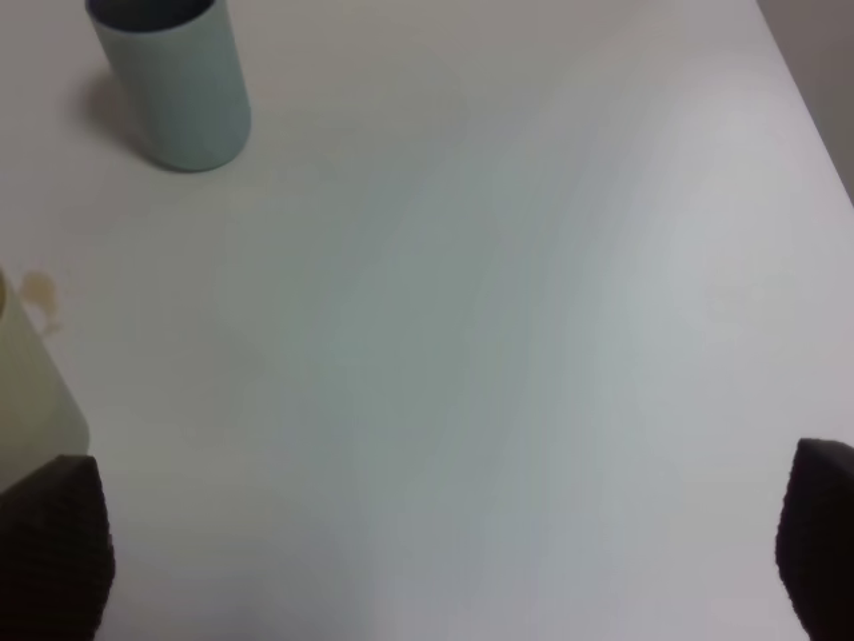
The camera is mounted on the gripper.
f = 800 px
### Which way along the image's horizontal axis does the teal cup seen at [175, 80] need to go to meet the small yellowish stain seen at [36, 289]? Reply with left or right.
left

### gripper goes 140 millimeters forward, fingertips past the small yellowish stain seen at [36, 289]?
no

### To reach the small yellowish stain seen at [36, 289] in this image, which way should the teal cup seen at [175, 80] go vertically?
down

